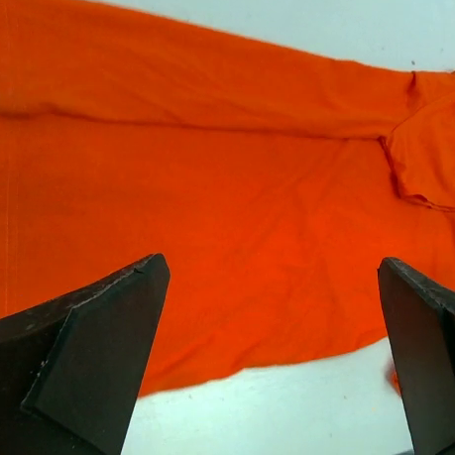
### The orange cloth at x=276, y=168 — how far ahead of the fingertips along the approach axis? Tell me briefly.
20.7 centimeters in the pointing direction.

